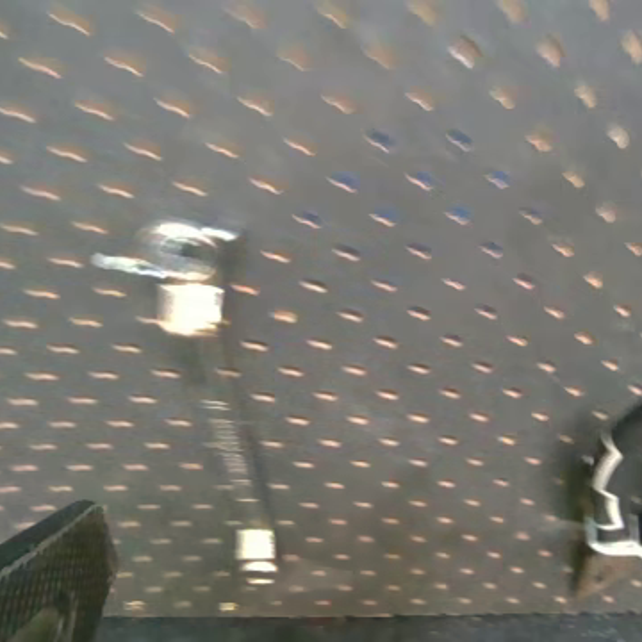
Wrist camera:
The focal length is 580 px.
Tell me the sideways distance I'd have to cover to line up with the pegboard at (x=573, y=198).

The lateral move that lines the hand up with the pegboard at (x=573, y=198) is 0.058 m right.

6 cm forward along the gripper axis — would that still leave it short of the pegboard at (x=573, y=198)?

yes

